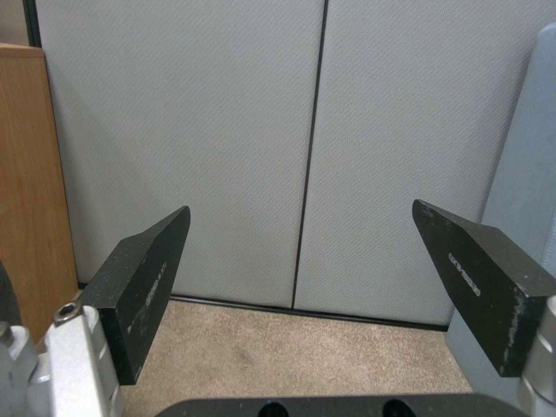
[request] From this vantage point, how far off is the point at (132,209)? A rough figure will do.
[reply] 670 mm
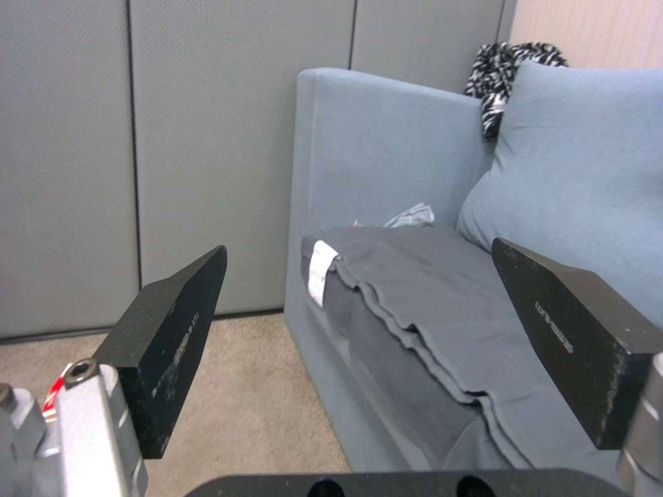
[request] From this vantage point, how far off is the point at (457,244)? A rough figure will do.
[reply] 796 mm
